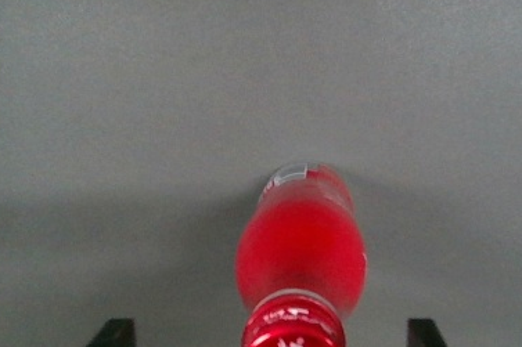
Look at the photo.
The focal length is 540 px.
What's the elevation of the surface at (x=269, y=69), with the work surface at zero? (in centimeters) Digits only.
0.0
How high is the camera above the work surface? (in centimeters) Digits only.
30.9
